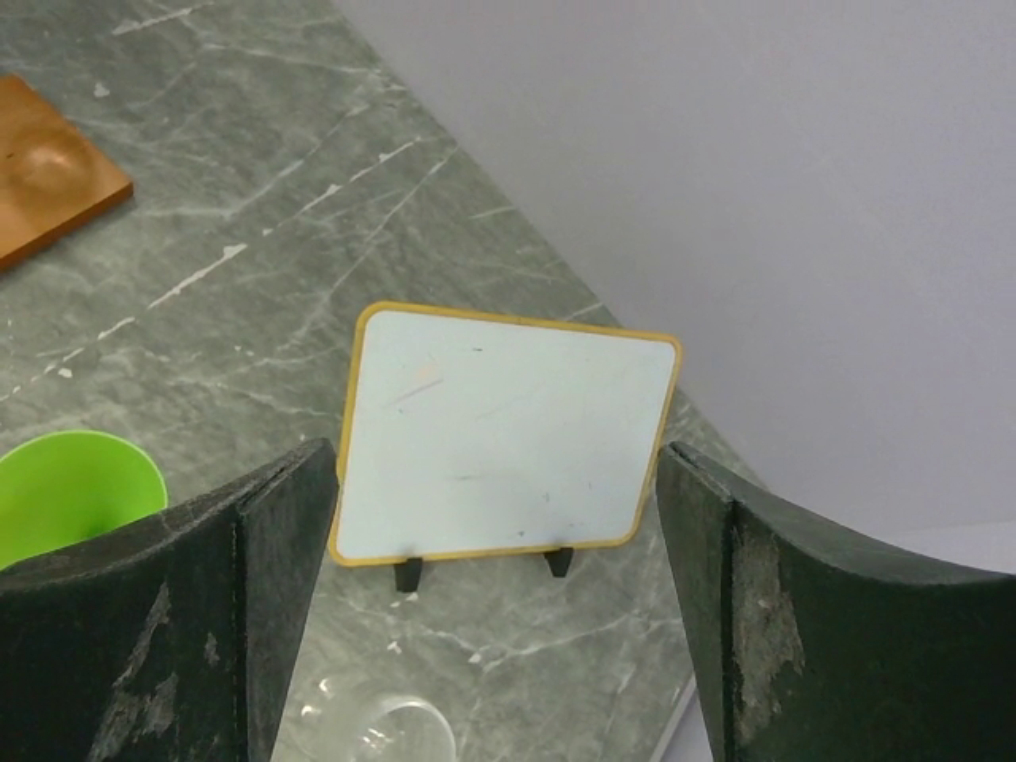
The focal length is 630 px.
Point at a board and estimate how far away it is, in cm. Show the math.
Position in the image: (502, 435)
Endpoints: (492, 553), (520, 319)
Size in pixels = sqrt((520 - 492)^2 + (553 - 319)^2) = 236 px
Physical size ≈ 20.6 cm
Depth = focal length * physical size / size in pixels = 630 * 20.6 / 236 = 55.0 cm
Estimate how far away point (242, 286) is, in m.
0.542
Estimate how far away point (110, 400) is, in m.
0.469
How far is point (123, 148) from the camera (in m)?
0.530
